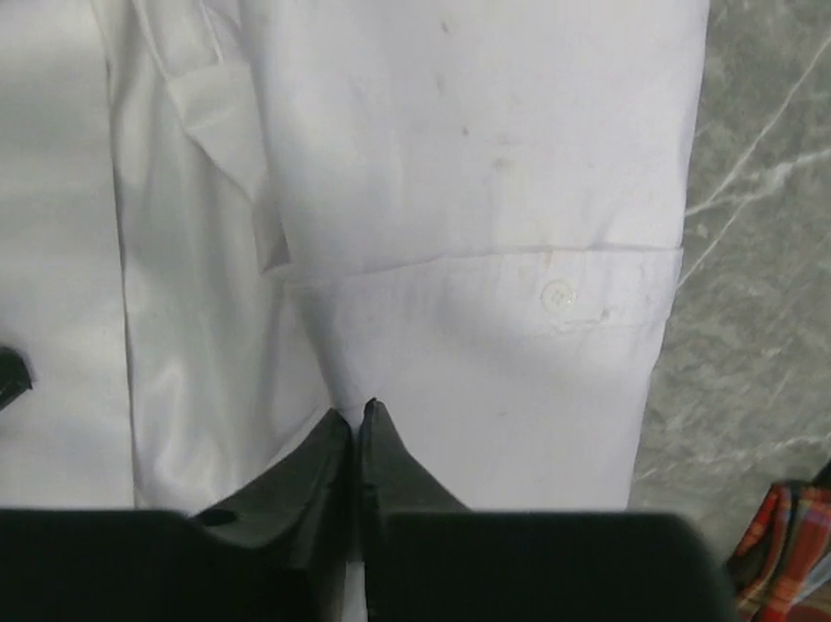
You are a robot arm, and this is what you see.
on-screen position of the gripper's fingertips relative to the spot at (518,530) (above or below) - above
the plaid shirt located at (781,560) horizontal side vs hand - right
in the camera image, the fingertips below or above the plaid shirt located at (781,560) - above
